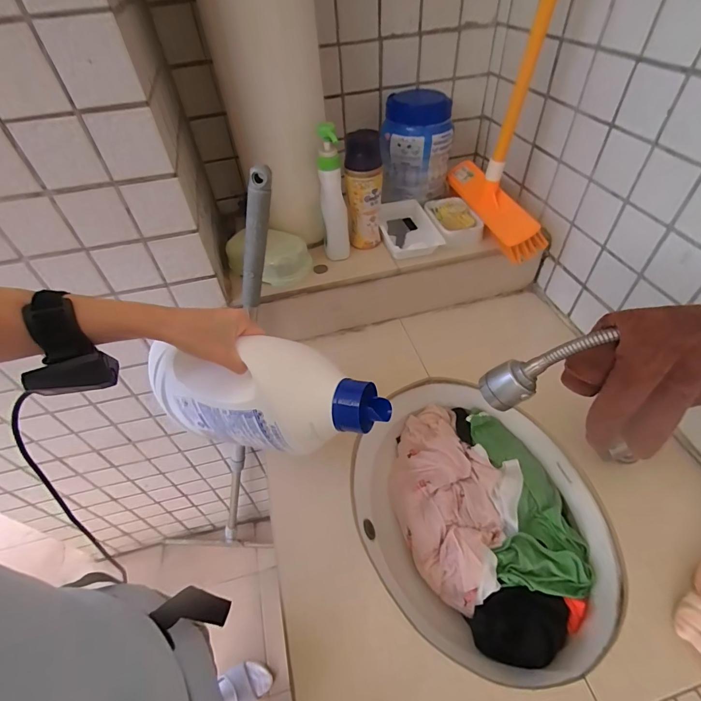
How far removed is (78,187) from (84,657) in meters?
0.482

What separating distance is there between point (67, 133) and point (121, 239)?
0.435ft

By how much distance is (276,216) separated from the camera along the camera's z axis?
0.749m

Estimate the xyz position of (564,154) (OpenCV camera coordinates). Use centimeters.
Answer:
(36.9, -33.7, 64.9)

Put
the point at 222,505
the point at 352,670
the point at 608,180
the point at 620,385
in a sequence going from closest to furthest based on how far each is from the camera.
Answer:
the point at 620,385
the point at 352,670
the point at 608,180
the point at 222,505

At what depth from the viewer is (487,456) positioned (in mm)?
601

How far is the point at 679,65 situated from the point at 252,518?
1495 millimetres

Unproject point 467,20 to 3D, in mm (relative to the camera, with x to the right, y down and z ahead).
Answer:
(219, -617, 704)

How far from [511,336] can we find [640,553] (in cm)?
41.2

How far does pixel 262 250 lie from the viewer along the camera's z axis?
549 mm

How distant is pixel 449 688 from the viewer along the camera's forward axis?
39.7 cm

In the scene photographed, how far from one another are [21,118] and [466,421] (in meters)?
0.727

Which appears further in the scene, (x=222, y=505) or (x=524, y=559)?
(x=222, y=505)

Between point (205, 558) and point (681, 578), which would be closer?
point (681, 578)

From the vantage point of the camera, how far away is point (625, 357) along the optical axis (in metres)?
0.360

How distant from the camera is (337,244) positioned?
69.0cm

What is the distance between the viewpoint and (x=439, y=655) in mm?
418

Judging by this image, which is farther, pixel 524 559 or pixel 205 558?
pixel 205 558

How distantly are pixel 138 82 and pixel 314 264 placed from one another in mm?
357

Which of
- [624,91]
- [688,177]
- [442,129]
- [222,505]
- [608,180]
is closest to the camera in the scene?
[688,177]

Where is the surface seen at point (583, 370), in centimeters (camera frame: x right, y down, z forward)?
(26.4, 2.2, 42.8)

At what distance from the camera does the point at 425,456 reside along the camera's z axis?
0.623m

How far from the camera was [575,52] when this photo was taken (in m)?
0.587
